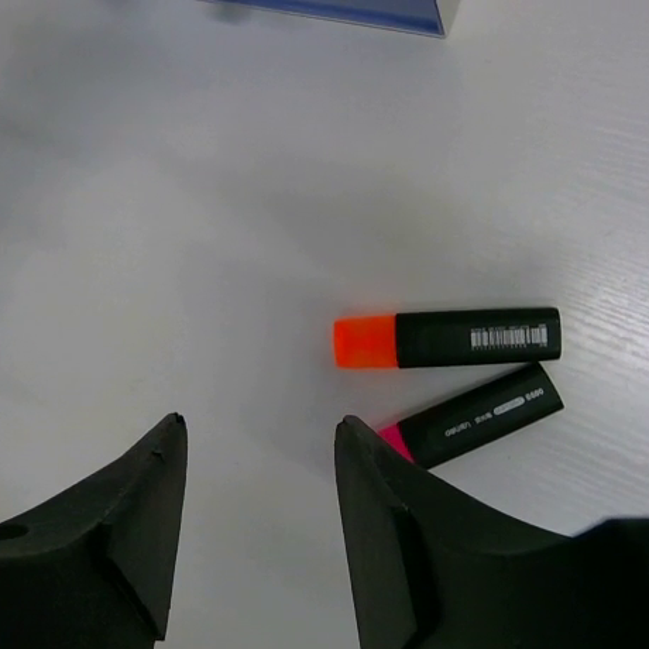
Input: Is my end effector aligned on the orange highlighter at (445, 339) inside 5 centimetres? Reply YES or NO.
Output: NO
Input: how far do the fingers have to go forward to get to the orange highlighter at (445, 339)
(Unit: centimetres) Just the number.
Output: 9.1
